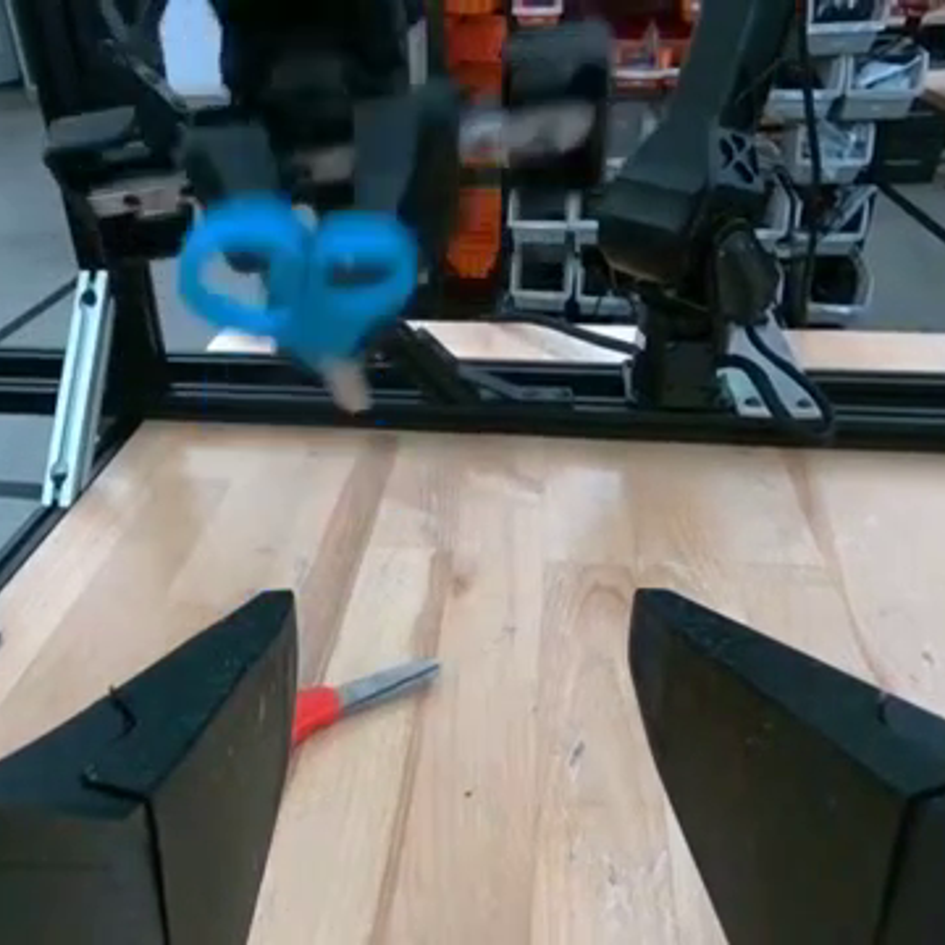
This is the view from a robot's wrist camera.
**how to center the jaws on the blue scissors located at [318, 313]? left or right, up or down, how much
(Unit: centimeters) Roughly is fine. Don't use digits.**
left: three centimetres; up: two centimetres

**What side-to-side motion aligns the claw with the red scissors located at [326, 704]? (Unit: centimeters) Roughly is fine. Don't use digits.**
left: three centimetres

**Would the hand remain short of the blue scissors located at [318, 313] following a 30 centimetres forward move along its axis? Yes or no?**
no

